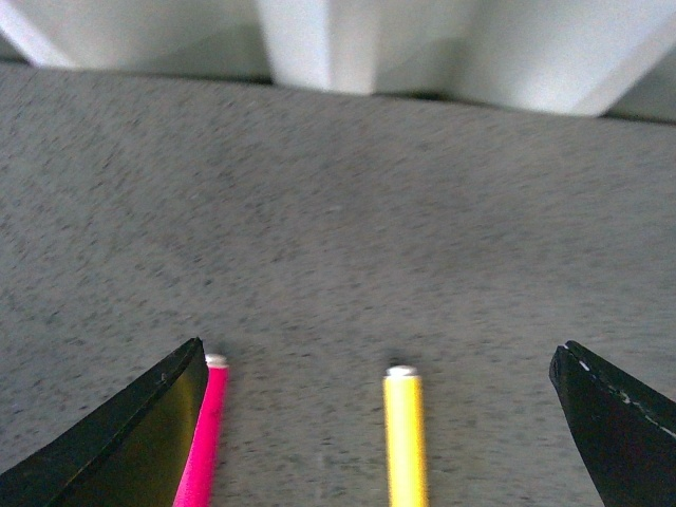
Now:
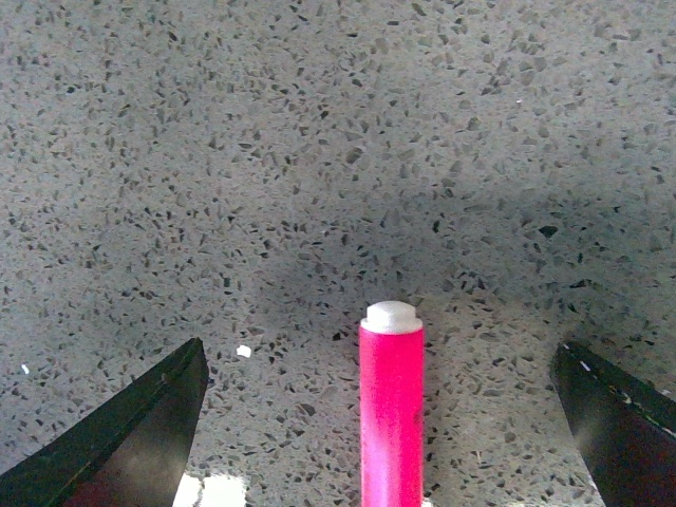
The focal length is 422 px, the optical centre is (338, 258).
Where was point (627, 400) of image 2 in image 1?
on the gripper
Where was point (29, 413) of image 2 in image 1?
out of view
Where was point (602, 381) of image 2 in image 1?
on the gripper
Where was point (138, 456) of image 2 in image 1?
on the gripper
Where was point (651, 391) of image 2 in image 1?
on the gripper
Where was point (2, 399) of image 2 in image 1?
out of view
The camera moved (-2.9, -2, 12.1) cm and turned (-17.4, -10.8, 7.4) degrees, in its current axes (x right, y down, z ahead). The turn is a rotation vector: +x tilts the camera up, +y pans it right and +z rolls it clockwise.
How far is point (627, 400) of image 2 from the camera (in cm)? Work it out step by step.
In image 1: it moves with the camera, so can't triangulate
Depth ≈ 7.6 cm
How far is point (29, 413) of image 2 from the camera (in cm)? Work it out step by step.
In image 1: out of view, so can't triangulate
Depth ≈ 13.0 cm
